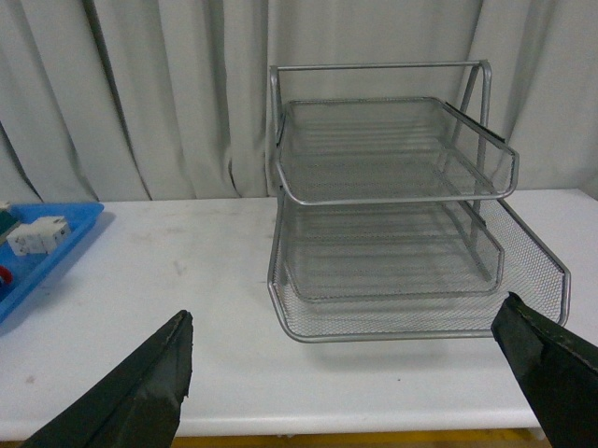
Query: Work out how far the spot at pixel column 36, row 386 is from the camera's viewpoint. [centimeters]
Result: 39.5 centimeters
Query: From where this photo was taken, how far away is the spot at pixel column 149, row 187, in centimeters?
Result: 71.5 centimeters
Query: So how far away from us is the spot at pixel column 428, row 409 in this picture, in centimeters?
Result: 35.4 centimeters
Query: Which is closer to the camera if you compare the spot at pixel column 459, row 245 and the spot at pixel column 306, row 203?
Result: the spot at pixel column 306, row 203
